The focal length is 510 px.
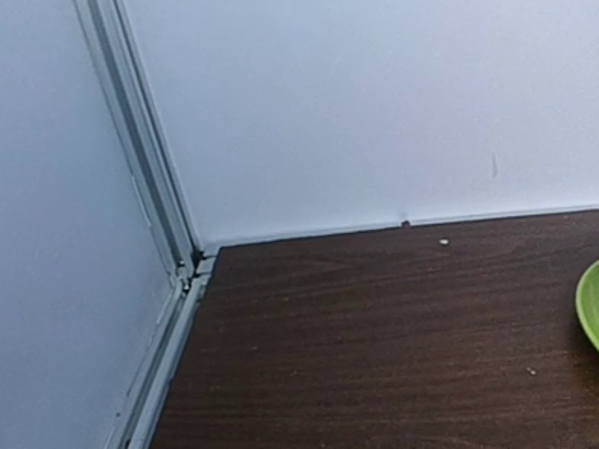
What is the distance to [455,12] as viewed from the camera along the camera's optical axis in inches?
15.66

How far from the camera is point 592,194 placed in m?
0.454

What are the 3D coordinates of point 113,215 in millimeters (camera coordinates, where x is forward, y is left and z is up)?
(395, 150, 9)

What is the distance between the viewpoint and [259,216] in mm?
496

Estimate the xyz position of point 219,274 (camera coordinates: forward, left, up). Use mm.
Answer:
(440, 69, -43)

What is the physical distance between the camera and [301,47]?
424 millimetres

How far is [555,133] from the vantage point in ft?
1.421

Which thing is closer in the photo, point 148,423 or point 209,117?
point 148,423

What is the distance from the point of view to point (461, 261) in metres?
0.396

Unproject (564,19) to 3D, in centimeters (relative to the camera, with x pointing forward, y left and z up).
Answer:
(38.7, -23.2, 18.3)

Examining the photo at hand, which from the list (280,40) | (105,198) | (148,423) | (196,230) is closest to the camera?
(148,423)

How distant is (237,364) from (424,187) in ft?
0.810

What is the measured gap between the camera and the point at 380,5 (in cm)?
40.1

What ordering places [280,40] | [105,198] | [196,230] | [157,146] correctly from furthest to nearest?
[196,230]
[157,146]
[280,40]
[105,198]

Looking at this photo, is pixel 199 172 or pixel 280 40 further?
pixel 199 172

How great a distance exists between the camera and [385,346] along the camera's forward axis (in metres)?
0.326

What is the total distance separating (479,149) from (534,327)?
191 mm

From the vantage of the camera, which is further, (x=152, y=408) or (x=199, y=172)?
(x=199, y=172)

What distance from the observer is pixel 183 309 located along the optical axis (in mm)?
411

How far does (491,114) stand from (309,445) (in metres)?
0.324

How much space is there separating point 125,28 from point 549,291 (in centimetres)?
41.0

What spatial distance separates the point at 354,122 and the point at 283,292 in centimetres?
16.5

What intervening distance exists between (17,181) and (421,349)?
27.6 cm
